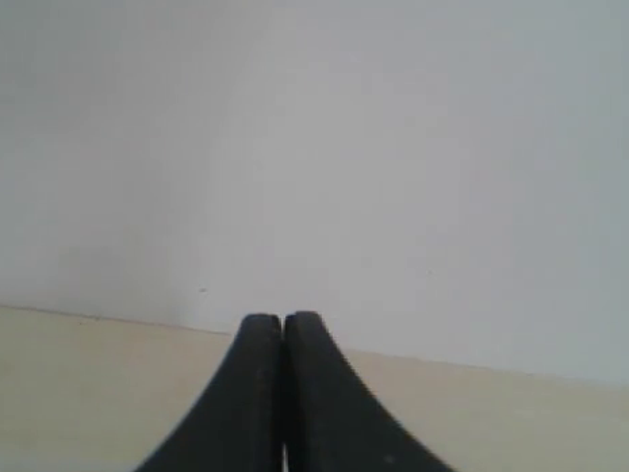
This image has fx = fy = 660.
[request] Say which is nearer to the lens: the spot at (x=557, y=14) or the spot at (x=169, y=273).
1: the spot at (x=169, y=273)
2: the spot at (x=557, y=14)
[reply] 2
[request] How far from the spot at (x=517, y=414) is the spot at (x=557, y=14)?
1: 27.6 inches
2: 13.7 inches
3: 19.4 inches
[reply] 2
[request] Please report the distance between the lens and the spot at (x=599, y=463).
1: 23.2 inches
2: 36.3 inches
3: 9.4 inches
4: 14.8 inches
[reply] 1
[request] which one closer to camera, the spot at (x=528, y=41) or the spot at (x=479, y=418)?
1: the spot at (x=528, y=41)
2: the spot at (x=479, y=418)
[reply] 1
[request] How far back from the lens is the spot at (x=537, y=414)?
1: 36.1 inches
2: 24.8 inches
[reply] 2
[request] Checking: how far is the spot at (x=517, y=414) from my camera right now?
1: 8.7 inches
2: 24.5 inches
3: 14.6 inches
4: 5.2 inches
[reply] 2
